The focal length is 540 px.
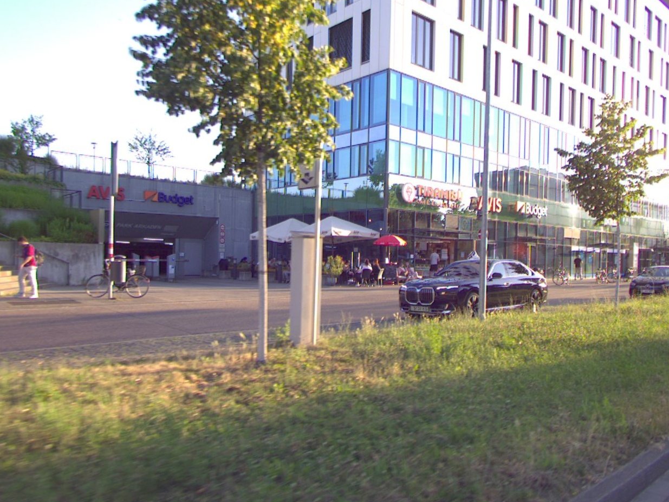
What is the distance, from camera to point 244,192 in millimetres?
36434

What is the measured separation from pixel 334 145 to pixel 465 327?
3.73 meters

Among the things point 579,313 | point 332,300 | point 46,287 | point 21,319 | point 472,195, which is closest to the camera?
point 21,319

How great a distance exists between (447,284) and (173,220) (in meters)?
24.4

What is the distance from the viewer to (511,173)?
35661mm

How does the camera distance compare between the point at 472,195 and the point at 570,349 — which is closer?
the point at 570,349

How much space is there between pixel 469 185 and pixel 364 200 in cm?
747

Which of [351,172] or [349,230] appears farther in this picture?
[351,172]

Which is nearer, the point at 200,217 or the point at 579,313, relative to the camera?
the point at 579,313

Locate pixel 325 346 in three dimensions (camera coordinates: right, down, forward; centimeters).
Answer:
(-14, 134, 776)

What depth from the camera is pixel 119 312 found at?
41.5ft

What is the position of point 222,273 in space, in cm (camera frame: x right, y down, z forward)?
(-664, 128, 3146)

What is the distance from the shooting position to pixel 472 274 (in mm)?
13775

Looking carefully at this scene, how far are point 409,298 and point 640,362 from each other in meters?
7.06

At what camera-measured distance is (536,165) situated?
37.8 m

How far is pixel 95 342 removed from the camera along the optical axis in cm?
892

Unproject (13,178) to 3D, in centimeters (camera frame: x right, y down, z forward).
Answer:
(-1490, -325, 2450)

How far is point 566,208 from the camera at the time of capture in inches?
1612

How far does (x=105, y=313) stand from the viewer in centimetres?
1249

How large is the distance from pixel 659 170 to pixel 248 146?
36.2 ft

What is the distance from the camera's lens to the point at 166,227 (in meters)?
34.0

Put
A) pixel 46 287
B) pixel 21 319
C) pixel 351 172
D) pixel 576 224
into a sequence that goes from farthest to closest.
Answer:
pixel 576 224 → pixel 351 172 → pixel 46 287 → pixel 21 319

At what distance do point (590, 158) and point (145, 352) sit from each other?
11.6 meters
